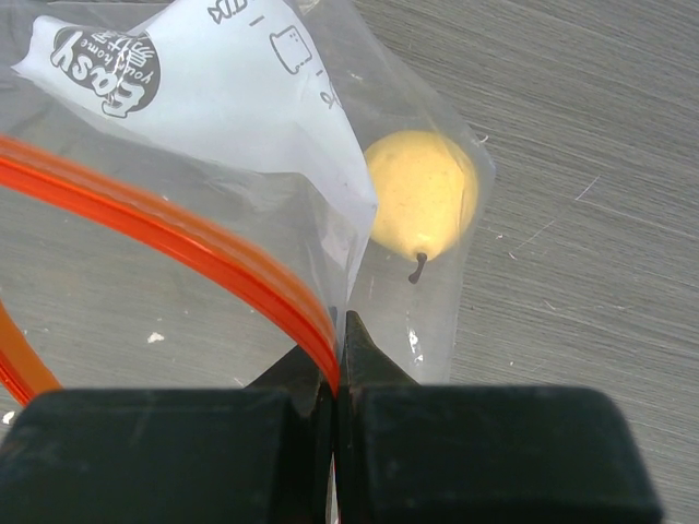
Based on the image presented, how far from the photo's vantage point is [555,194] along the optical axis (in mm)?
327

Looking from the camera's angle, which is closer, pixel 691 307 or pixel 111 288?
pixel 111 288

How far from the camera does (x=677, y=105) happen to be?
33.8cm

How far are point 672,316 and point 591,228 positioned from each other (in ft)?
0.328

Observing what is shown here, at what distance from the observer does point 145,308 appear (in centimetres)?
29.2

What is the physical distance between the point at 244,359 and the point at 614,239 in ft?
0.974

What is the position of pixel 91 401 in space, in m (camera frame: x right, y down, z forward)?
(-0.020, 0.011, 0.034)

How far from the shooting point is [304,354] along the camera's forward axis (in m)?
0.101

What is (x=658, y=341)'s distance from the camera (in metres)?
0.340

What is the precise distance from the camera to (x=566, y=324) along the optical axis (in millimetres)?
329

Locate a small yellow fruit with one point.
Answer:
(421,197)

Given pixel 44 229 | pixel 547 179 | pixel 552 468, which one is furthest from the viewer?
pixel 547 179

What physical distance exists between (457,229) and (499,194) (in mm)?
43

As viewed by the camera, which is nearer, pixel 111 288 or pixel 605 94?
pixel 111 288

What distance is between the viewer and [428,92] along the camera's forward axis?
31.3cm

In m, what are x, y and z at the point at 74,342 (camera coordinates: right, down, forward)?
(-0.181, 0.051, 0.287)

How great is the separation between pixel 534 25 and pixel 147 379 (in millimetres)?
383

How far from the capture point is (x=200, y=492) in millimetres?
30
